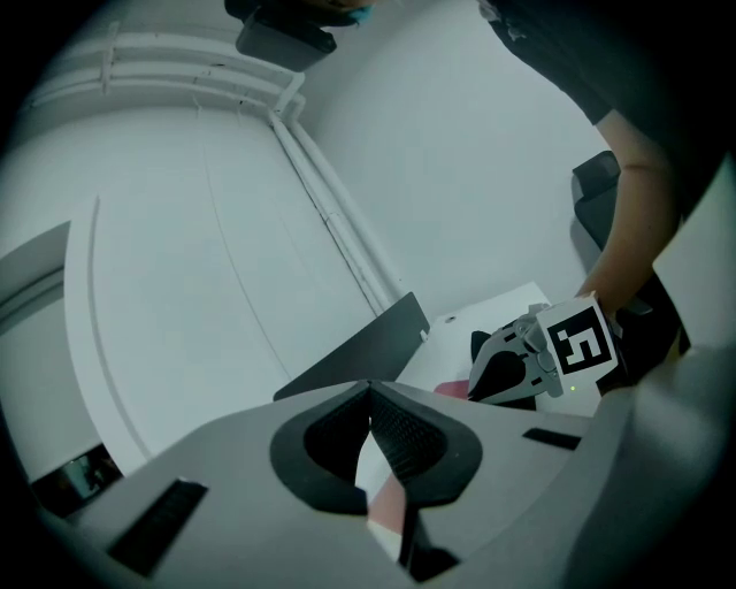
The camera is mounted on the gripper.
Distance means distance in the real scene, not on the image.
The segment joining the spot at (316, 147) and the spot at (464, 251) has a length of 122.5 centimetres.
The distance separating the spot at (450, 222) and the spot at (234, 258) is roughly 98.8 centimetres.
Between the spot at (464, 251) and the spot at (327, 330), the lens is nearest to the spot at (327, 330).
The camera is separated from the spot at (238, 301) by 47.4 centimetres.
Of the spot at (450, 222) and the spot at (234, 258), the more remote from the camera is the spot at (450, 222).
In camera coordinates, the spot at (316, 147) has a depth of 101.1 centimetres.
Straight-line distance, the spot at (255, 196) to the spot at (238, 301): 49.7 centimetres.
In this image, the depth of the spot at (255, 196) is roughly 63.3 centimetres.
